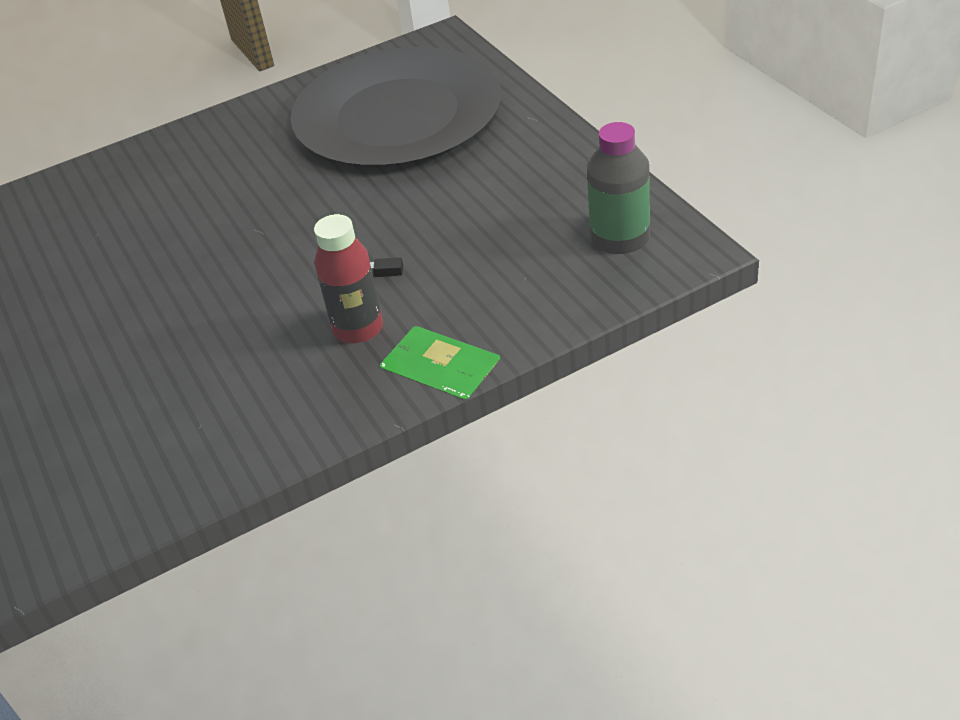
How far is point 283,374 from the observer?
0.972 meters

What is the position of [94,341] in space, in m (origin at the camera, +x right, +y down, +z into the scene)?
(-0.336, -0.016, 1.027)

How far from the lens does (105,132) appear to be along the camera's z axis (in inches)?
118.53

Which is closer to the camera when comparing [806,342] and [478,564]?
[478,564]

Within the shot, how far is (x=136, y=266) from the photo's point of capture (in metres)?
1.096

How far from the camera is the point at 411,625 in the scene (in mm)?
1865

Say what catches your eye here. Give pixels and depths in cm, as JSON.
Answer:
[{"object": "card", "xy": [440, 362], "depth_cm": 96.1}]

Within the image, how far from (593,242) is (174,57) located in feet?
8.223

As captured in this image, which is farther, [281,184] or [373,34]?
[373,34]

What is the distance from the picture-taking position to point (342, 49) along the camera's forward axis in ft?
10.442

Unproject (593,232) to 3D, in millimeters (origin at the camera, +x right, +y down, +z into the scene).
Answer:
(100, -112, 1037)

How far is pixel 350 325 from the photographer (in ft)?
3.199

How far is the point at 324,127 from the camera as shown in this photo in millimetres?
1213

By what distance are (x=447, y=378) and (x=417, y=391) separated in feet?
0.087

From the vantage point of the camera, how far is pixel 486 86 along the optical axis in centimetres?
122.9

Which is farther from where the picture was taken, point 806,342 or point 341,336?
point 806,342

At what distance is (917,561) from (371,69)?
46.07 inches

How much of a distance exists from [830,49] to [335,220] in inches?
78.73
